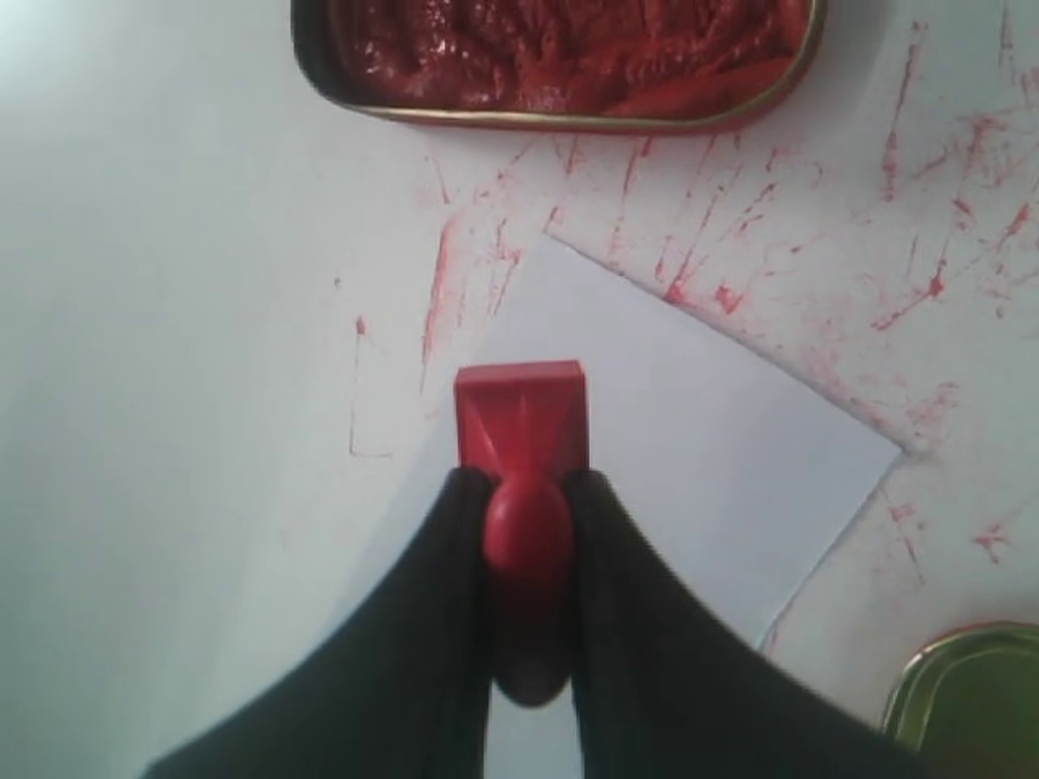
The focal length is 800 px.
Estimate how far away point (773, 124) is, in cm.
18.8
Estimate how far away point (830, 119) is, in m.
0.183
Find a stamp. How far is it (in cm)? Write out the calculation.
Pixel: (520, 413)
Edge pixels: (519, 365), (539, 704)
Apparent size = √((539 − 519)² + (704 − 365)²) = 340 px
True size ≈ 4.5 cm
Distance = focal length × true size ÷ apparent size = 800 × 4.5 ÷ 340 = 10.6 cm
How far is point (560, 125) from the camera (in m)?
0.191
